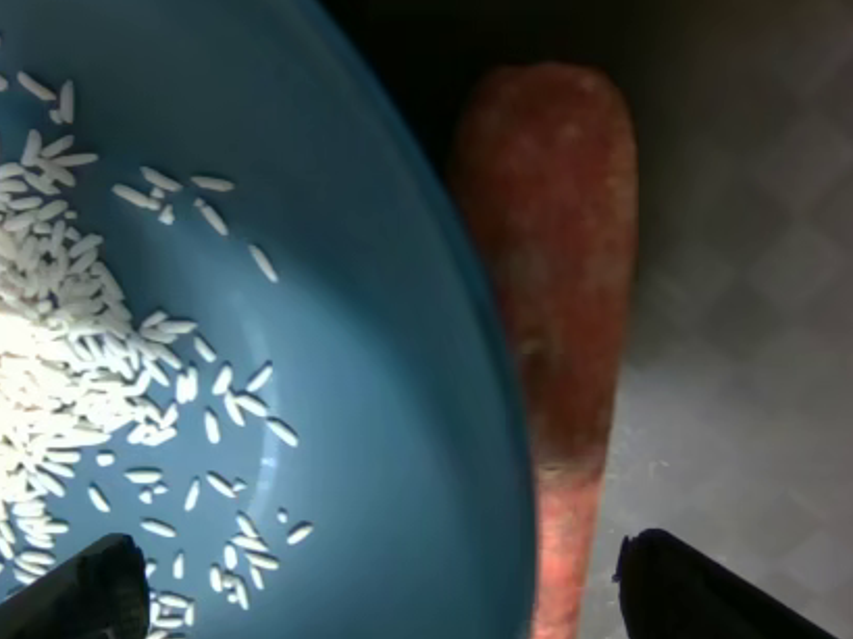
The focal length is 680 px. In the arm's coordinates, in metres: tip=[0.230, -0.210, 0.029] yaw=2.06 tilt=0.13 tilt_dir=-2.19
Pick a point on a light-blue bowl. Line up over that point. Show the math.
Light-blue bowl: at (227, 88)
Where the gripper would land: (381, 469)
Gap right in the image ~ -0.024 m
Gap up in the image ~ 0.064 m
Image right, in the arm's axes = (cos(yaw), sin(yaw)) = (cos(2.06), sin(2.06)) = (-0.470, 0.883)
Image up, in the arm's axes = (-sin(yaw), cos(yaw)) = (-0.883, -0.470)
Move = gap right * image right + gap up * image up = -0.024 * (-0.470, 0.883) + 0.064 * (-0.883, -0.470) = (-0.045, -0.051) m
New position = tip + move = (0.230, -0.210) + (-0.045, -0.051) = (0.185, -0.261) m
Length of the move = sqrt((-0.045)**2 + (-0.051)**2) = 0.068 m
Lined up to begin with (within 0.02 m)? 0.068 >= 0.02, so no
